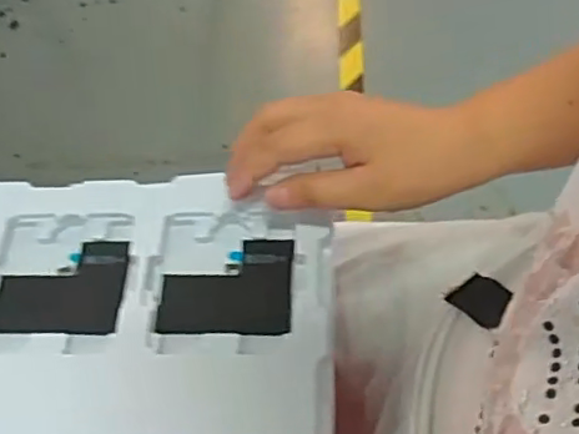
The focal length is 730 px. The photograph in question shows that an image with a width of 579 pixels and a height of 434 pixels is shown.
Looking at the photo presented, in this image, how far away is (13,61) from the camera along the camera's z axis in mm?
1452

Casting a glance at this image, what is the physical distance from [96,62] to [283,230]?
1.145 meters

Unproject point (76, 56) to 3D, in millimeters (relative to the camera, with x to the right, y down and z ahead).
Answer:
(-430, -324, 1479)

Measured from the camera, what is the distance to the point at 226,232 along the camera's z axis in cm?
44.8

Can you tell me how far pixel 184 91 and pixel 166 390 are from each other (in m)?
1.169

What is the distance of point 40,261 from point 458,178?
25.3cm

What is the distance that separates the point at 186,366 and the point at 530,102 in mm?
233

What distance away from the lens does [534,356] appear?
24.1 cm

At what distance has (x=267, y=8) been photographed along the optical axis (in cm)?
156.0

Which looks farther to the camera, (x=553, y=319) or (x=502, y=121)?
(x=502, y=121)

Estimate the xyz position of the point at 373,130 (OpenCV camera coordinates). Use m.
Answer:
(0.044, -0.045, 0.383)

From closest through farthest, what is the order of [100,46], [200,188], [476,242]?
[200,188], [476,242], [100,46]

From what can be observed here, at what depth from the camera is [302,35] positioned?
1564 mm

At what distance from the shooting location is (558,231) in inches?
10.90

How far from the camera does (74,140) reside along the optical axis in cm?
140.4

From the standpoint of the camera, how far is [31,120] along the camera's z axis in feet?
4.616

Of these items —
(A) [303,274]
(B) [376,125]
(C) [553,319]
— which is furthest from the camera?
(A) [303,274]

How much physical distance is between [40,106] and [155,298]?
1105mm

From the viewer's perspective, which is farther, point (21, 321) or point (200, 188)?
point (200, 188)

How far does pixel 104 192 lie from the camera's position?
469 mm

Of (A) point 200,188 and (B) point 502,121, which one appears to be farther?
(A) point 200,188

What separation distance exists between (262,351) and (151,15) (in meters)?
1.248

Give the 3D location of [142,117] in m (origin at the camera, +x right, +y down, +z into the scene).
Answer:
(-0.292, -0.198, 1.457)
